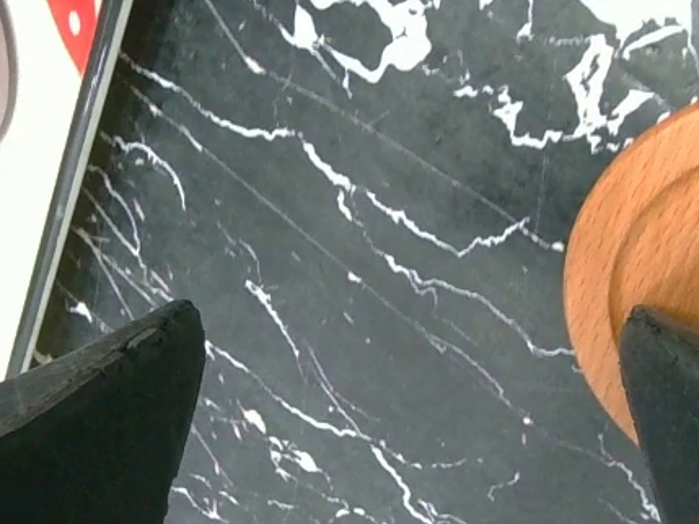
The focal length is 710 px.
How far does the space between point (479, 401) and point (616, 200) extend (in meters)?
0.068

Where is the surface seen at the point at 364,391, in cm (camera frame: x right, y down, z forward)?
(0.5, 3.7, 20.4)

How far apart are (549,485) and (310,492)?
8.4cm

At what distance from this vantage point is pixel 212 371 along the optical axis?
0.784ft

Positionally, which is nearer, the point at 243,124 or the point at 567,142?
the point at 567,142

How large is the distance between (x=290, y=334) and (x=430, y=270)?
0.055 meters

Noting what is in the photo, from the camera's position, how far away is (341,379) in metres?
0.208

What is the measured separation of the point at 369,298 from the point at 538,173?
0.061 meters

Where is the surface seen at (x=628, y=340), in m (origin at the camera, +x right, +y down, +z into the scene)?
(0.058, 0.016, 0.141)

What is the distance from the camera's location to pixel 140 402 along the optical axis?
120mm

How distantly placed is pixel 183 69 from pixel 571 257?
0.123 m

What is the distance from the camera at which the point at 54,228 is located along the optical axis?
23.6 cm

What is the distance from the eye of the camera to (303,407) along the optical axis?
0.220 m

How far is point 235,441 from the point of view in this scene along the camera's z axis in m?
0.244

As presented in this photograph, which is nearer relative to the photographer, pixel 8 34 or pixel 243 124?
pixel 243 124

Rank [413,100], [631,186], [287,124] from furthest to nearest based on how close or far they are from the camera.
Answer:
[287,124], [413,100], [631,186]

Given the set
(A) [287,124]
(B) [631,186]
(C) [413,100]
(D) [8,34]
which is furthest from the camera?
(D) [8,34]

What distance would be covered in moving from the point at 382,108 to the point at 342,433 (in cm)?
9.9

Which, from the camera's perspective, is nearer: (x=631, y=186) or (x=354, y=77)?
(x=631, y=186)

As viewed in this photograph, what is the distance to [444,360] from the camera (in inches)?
7.30

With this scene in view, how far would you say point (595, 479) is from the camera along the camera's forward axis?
0.170 meters

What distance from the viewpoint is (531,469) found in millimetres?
180

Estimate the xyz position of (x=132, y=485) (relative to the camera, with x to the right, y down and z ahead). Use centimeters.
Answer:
(-3.4, 3.6, 11.8)
